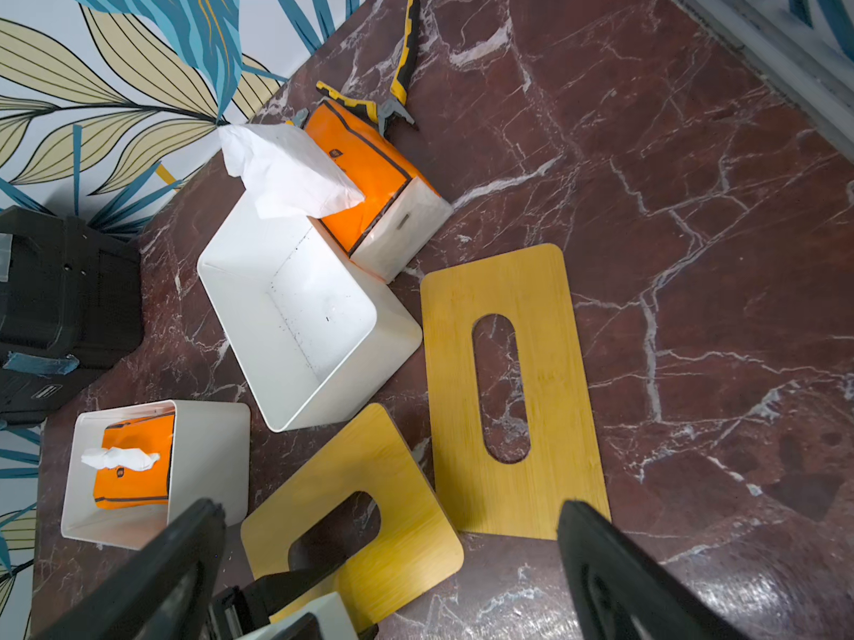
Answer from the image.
Query: How far apart sideways are the gripper tips and the box at pixel (211,425), and in what direction?
a: left 19 cm
b: right 19 cm
Result: a: left 19 cm
Query: what's the forward distance to the box at pixel (211,425) from the fingertips along the approach axis
a: 63 cm
b: 14 cm
c: 38 cm
d: 23 cm
Result: d: 23 cm
